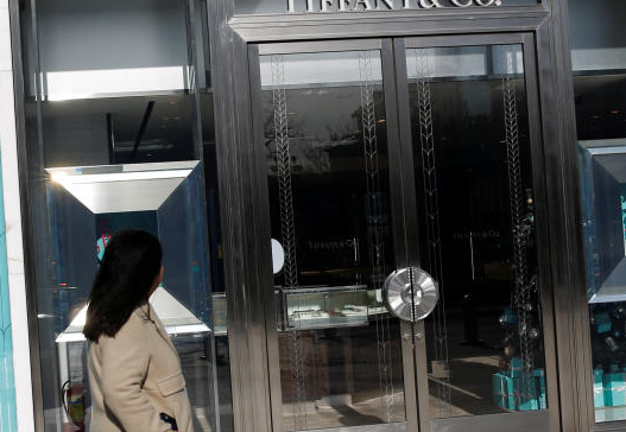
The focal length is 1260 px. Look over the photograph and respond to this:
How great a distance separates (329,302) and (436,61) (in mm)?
1849

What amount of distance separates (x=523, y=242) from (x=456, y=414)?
1294 millimetres

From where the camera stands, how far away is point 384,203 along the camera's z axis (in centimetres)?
866

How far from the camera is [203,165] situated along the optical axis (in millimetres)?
8618

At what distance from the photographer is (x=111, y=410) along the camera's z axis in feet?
15.3

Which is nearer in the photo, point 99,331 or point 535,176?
point 99,331

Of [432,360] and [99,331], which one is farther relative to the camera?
[432,360]

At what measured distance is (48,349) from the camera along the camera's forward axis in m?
8.50

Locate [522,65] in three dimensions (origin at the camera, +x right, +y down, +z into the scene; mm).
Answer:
(1491, -1071, 8922)

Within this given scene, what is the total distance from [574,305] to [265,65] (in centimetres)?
276

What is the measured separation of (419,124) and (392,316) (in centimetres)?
135

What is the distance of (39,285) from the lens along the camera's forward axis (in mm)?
8472

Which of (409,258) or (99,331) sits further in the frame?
(409,258)

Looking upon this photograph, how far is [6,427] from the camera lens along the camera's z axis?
8.31m

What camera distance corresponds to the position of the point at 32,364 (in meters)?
8.34

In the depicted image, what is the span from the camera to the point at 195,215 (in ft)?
28.3

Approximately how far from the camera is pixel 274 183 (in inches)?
339

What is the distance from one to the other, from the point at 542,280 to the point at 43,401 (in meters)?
3.52

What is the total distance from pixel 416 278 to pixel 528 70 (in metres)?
1.69

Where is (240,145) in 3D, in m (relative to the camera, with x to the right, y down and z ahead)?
(-0.49, -0.48, 8.59)

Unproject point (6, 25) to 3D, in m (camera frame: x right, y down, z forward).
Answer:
(-2.01, -1.26, 8.35)
